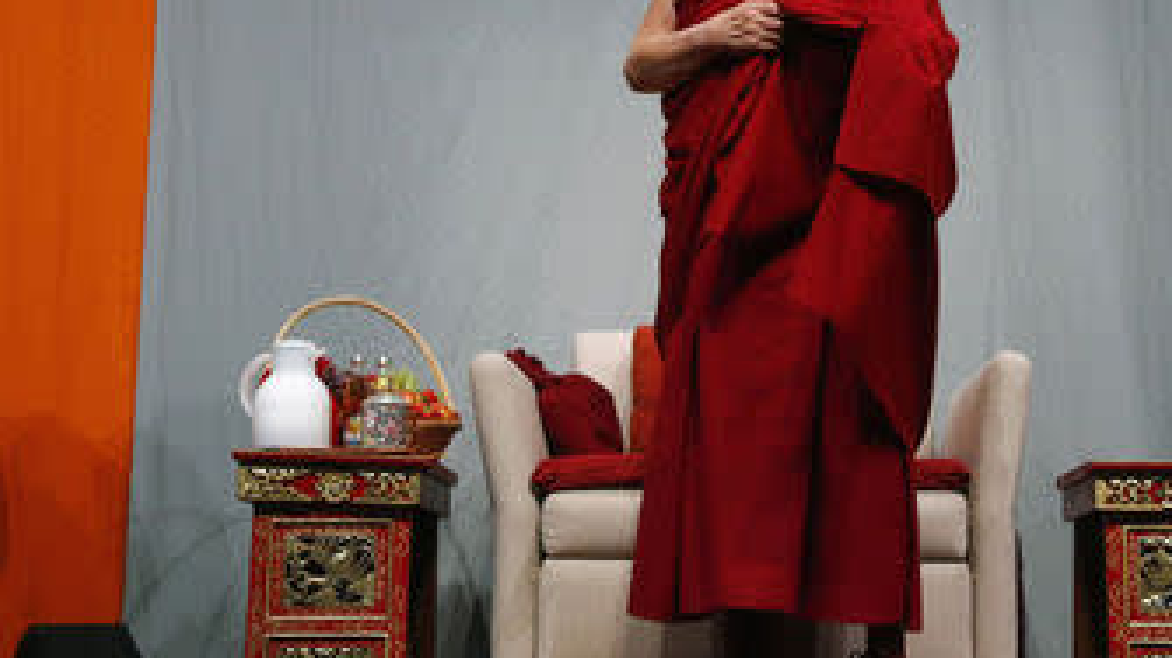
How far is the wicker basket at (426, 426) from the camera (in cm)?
303.9
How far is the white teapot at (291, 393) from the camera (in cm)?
303.3
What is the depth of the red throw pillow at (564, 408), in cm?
319.1
